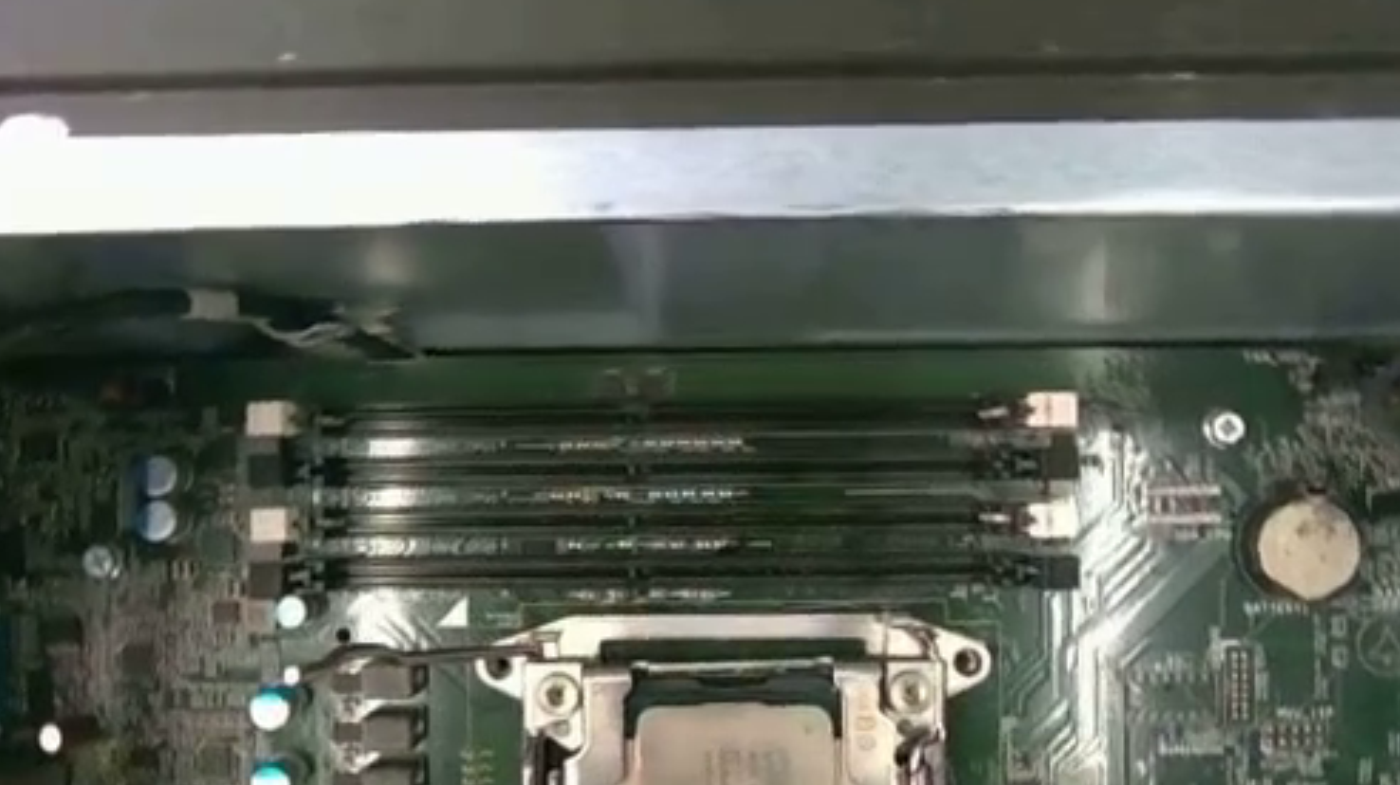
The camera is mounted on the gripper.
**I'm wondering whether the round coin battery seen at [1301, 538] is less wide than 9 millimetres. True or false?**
False.

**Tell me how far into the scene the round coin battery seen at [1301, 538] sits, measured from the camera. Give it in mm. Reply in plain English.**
219 millimetres, roughly.

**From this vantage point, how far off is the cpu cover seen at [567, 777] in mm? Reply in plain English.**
It's 222 millimetres away.

